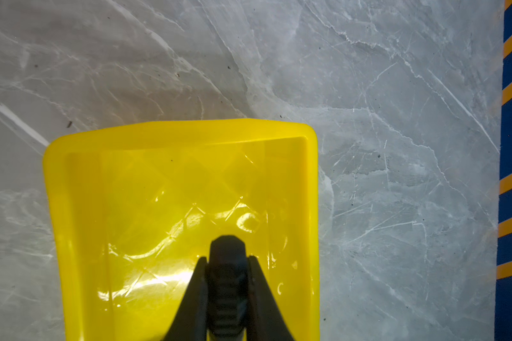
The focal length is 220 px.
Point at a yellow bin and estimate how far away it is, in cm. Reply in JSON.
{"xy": [153, 187], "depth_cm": 20.1}
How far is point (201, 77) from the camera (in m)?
0.214
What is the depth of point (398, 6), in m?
0.290
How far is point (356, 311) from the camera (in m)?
0.294
